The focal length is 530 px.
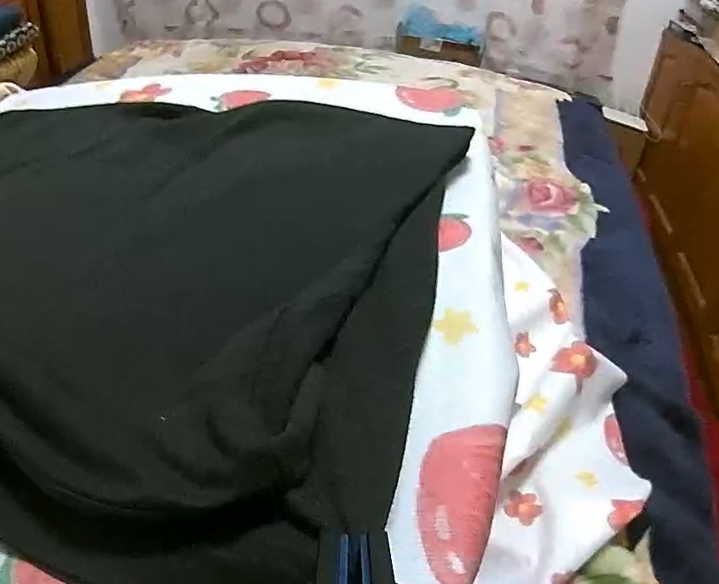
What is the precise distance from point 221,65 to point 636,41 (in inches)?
61.82

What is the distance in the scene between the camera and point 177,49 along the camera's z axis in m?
1.417

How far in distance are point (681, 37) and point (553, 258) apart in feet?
5.018

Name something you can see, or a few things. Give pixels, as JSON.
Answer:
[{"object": "folded black cotton garment", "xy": [117, 277]}]

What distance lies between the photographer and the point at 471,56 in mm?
1770

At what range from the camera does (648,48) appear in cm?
175.1

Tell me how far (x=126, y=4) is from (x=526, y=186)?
2.040 m

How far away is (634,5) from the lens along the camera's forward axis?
5.414 feet

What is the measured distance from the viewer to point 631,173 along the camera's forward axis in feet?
6.278

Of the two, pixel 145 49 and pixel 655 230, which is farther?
pixel 655 230

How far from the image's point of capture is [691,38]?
4.939 feet

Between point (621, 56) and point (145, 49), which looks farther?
point (621, 56)

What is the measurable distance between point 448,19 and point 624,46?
2.306 ft

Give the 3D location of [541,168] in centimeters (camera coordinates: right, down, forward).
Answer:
(34.9, -25.3, 97.5)

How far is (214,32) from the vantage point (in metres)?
2.035

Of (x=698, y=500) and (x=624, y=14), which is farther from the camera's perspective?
(x=624, y=14)

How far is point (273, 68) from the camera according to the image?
4.212ft

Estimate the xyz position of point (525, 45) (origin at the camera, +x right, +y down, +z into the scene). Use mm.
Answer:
(636, -1009, 1863)
